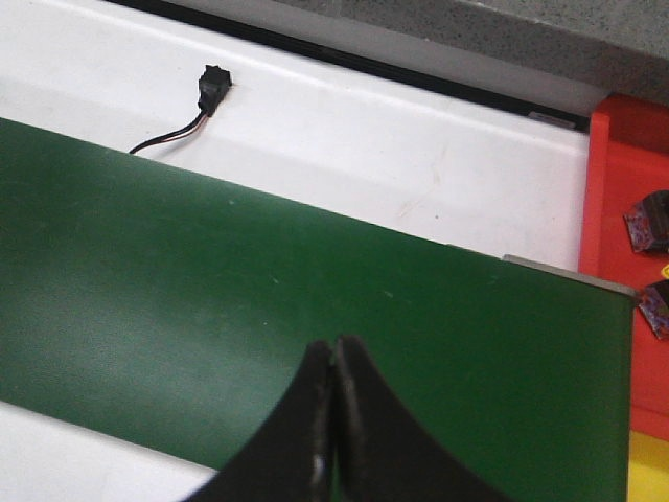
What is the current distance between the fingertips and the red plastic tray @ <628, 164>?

It's 0.388 meters.

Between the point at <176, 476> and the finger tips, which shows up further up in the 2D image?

In the 2D image, the finger tips appear further up.

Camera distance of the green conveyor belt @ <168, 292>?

Somewhere near 0.279 meters.

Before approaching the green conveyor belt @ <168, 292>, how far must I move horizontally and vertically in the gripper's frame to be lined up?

In the tool frame, pointing the fingers straight at the green conveyor belt @ <168, 292> calls for a shift of 0.091 meters to the left and 0.053 meters down.

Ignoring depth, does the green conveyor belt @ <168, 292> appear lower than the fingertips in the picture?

No.

